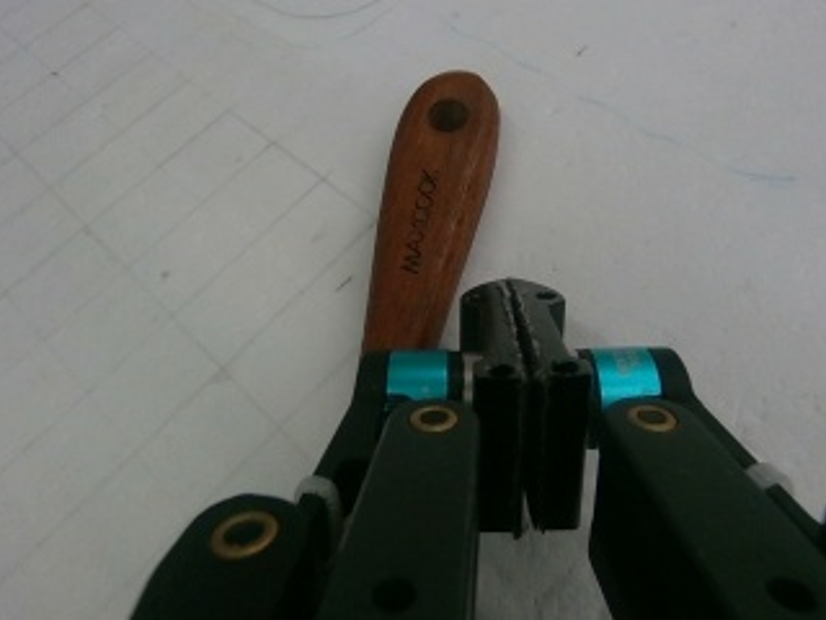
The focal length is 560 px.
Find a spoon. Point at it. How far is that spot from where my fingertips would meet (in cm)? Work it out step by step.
Where the fingertips would meet: pixel (492, 352), depth ≈ 11.2 cm
Spoon: pixel (429, 195), depth ≈ 11.6 cm
Ahead = object depth - fingertip depth = 11.6 - 11.2 = 0.4 cm
Right of the fingertips ≈ -1.3 cm
Down from the fingertips ≈ -3.2 cm
Distance = √(ahead² + right² + down²) = √(0.4² + (-1.3)² + (-3.2)²) = 3.5 cm
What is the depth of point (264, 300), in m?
0.122
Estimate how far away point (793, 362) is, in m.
0.103
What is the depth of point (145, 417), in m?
0.113
